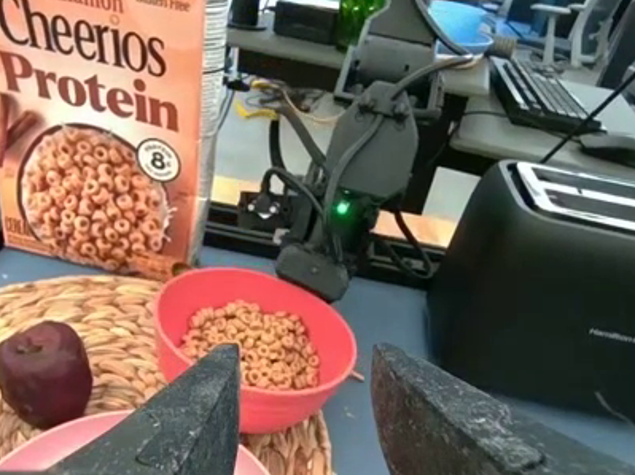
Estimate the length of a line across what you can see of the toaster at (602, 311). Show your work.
Real size ≈ 20.1 cm
Opposite edges: (582, 409), (629, 181)
Size in pixels = √((629 - 582)² + (409 - 181)²) = 233 px
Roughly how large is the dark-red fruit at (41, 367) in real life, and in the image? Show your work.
Real size ≈ 6.5 cm
Opposite edges: (29, 329), (60, 423)
Size in pixels = √((60 - 29)² + (423 - 329)²) = 99 px
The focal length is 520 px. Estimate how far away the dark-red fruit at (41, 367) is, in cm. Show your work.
Depth = focal length · real size / size in pixels = 520 · 6.5 / 99 = 34.1 cm
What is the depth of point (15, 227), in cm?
52.2
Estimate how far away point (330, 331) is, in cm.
40.0
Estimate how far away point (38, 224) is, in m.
0.516
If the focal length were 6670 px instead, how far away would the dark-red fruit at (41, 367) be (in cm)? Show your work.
Depth = focal length · real size / size in pixels = 6670 · 6.5 / 99 = 437.9 cm
